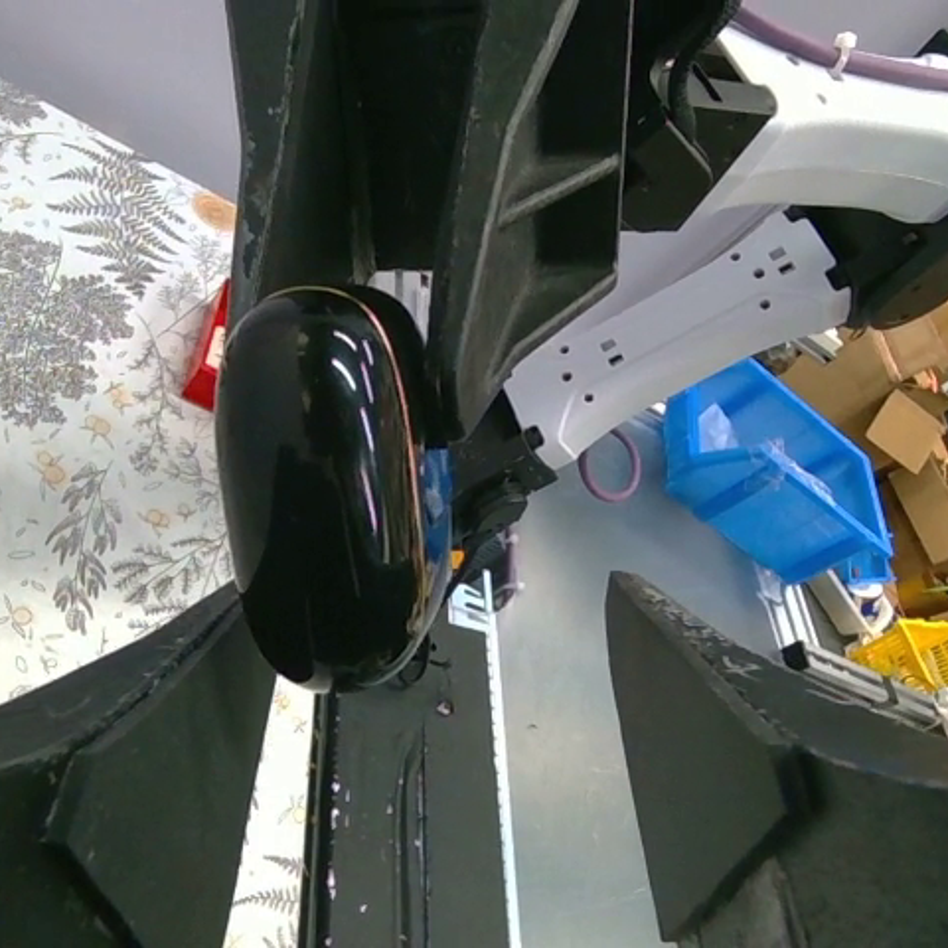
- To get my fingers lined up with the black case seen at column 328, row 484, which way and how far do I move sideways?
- Left: 12 millimetres.
